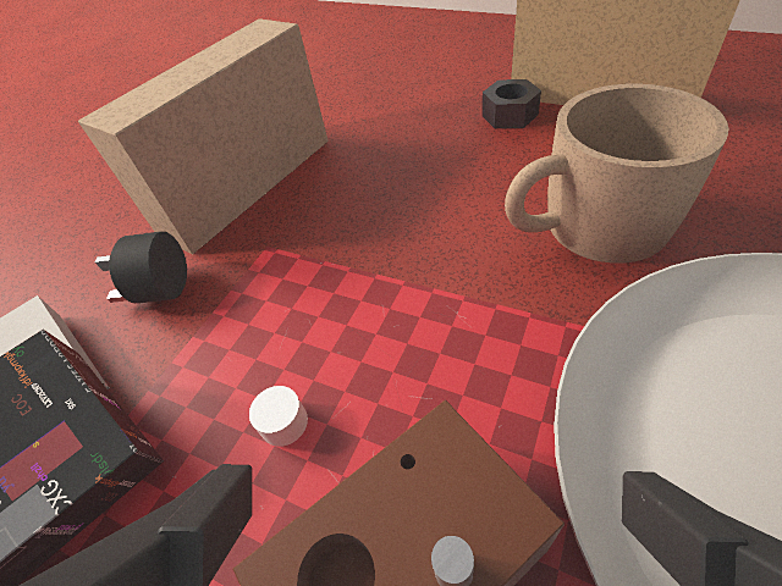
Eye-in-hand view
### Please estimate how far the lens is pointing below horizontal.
roughly 49°

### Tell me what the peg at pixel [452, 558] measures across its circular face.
roughly 11 millimeters

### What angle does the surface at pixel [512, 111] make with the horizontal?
roughly 90°

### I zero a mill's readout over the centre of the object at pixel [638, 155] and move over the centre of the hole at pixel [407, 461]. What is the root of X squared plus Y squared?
roughly 198 millimeters

